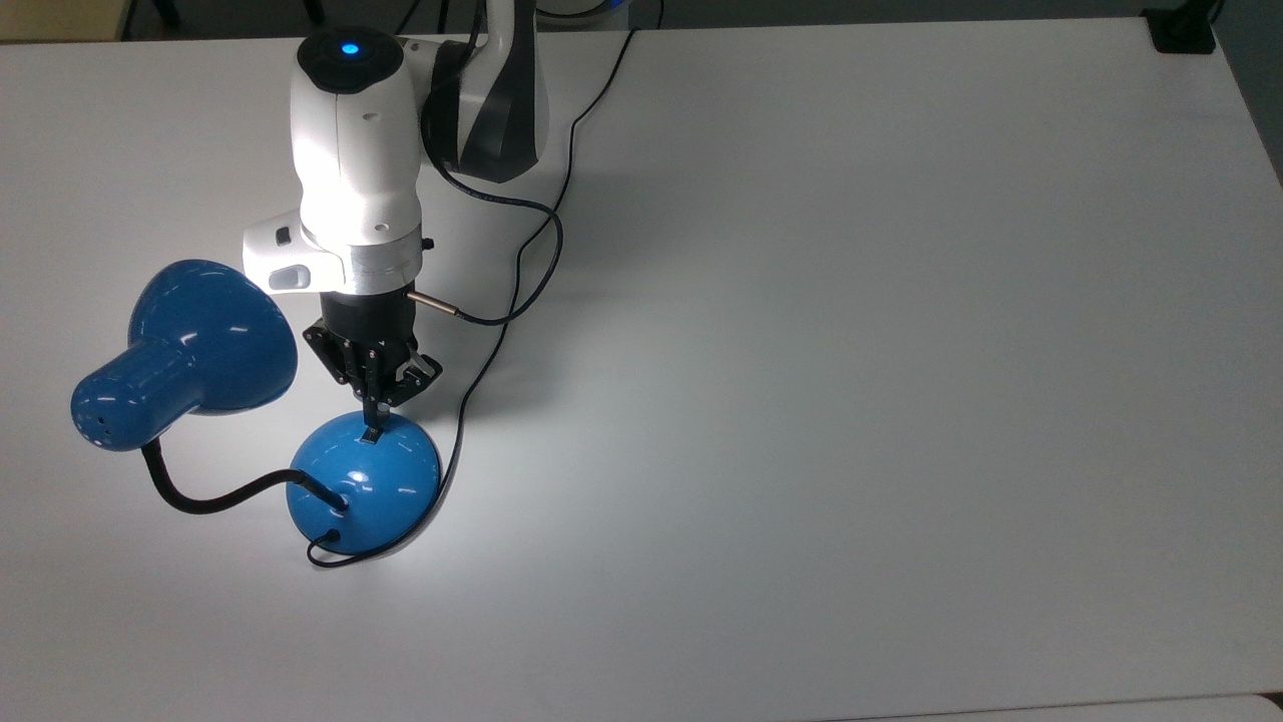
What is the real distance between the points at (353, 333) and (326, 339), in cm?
8.3
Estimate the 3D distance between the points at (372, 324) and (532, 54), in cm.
24.5
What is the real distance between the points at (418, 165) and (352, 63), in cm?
8.6
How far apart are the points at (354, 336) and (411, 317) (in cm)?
5.0
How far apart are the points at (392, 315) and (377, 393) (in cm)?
10.6
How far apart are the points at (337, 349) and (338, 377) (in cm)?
2.6
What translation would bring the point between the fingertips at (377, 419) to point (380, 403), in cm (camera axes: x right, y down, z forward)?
1.1, -1.6, -2.9
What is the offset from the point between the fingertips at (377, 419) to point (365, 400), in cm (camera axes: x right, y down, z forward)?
-0.2, -1.9, -3.0
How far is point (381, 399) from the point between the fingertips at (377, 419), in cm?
4.7
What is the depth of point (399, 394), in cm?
77.7
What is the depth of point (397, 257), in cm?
67.0
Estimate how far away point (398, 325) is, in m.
0.724
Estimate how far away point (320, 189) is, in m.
0.618
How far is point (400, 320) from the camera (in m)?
0.723
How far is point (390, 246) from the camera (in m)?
0.659
